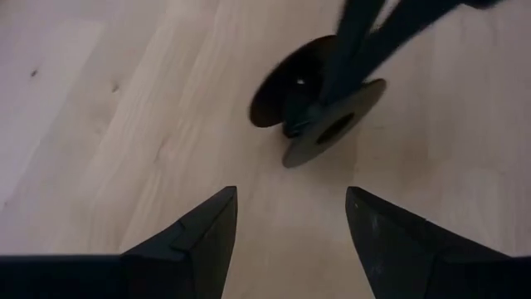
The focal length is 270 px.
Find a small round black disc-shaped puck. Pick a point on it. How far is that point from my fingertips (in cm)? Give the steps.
Where the fingertips would meet: pixel (292, 198), depth: about 11.0 cm
Small round black disc-shaped puck: pixel (345, 112), depth: about 13.5 cm
Ahead = object depth - fingertip depth = 13.5 - 11.0 = 2.5 cm
Right of the fingertips: about 2.9 cm
Down from the fingertips: about -3.9 cm
Distance = sqrt(ahead^2 + right^2 + down^2) = sqrt(2.5^2 + 2.9^2 + (-3.9)^2) = 5.5 cm
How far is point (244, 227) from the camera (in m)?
0.160
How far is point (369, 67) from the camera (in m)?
0.112
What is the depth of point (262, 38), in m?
0.207
